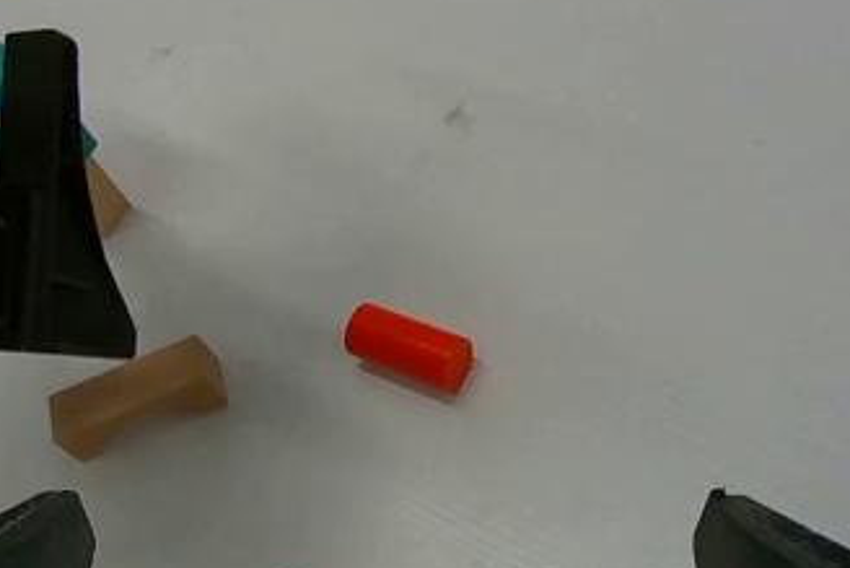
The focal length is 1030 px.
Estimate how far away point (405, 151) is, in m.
0.495
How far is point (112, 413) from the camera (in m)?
0.439
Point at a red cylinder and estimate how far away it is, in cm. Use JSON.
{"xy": [436, 356], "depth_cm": 40.9}
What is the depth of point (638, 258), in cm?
42.9
